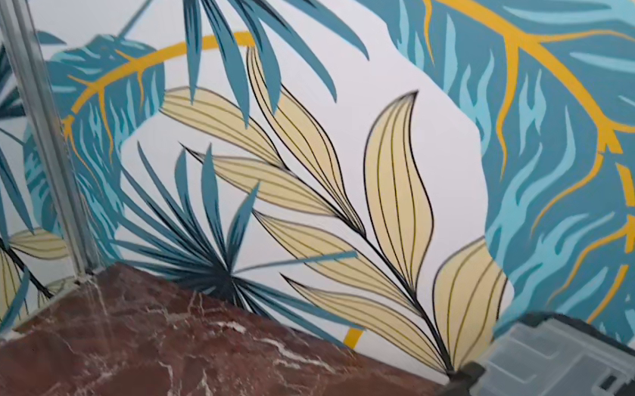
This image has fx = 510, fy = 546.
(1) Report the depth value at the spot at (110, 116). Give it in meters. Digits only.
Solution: 0.764
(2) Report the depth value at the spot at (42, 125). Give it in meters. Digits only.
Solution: 0.811
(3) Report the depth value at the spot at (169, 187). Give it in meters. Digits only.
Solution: 0.762
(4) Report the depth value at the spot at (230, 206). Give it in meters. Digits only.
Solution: 0.718
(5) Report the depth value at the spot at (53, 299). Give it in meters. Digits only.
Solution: 0.857
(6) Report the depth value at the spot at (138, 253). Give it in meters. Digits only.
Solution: 0.855
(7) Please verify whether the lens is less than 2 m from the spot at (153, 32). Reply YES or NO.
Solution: YES
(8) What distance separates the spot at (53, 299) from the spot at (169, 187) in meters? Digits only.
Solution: 0.308
